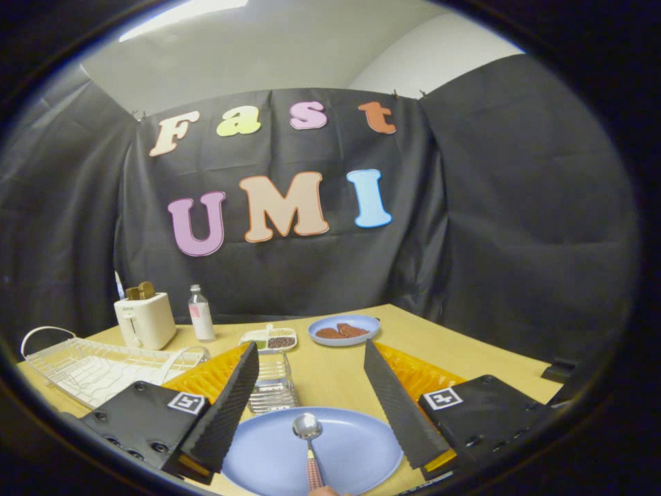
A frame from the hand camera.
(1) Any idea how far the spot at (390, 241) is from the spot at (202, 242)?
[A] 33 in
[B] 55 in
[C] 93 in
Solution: A
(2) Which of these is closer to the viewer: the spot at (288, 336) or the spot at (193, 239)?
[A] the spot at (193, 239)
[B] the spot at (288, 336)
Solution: B
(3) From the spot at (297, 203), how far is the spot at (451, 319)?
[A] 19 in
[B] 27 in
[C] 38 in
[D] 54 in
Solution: C
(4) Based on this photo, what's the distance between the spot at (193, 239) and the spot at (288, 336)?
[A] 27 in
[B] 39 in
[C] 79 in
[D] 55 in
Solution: A
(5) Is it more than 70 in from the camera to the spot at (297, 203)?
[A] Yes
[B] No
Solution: B
